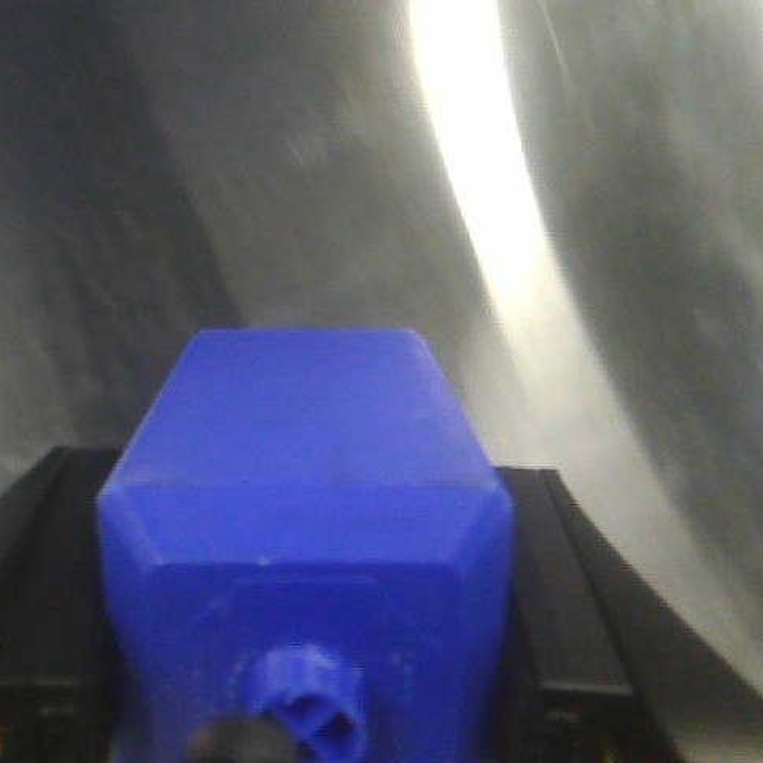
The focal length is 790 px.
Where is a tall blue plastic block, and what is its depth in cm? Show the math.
Location: (307, 504)
Endpoints: (102, 546), (509, 546)
Size in pixels = 509 - 102 = 407 px
Real size ≈ 4.0 cm
Depth = focal length * real size / size in pixels = 790 * 4.0 / 407 = 7.8 cm
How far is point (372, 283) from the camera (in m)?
0.256
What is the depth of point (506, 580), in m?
0.080
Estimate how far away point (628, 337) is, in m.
0.265
